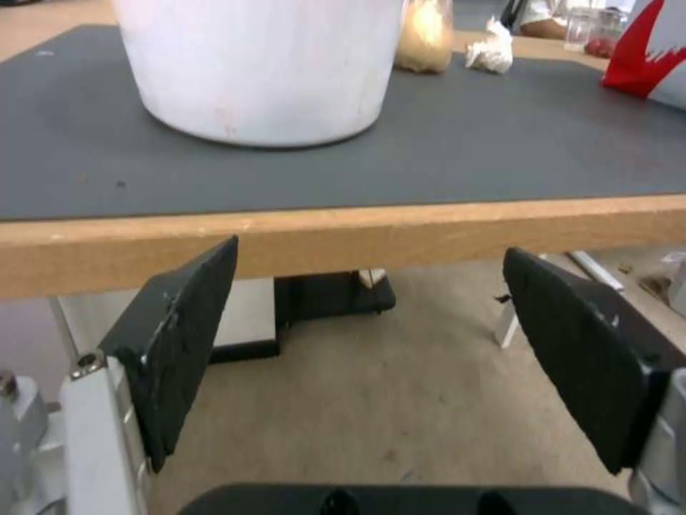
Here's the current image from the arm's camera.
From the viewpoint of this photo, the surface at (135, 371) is 7.4 centimeters away.
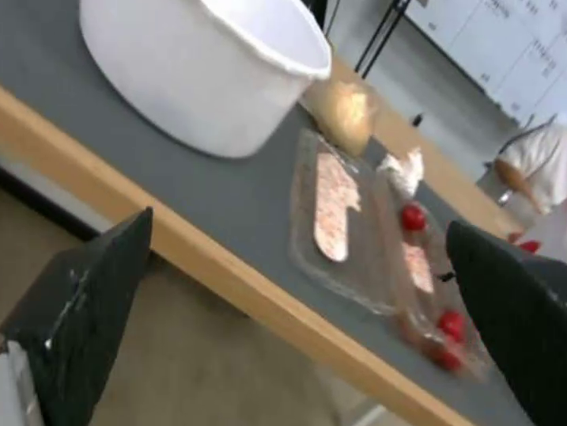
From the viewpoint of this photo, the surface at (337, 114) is 47.8 centimeters away.
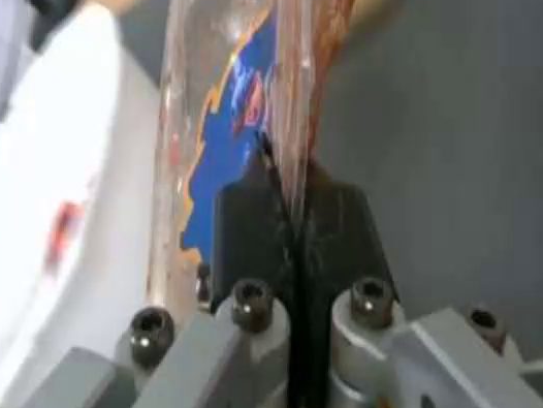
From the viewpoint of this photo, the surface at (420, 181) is 23.6 centimeters away.
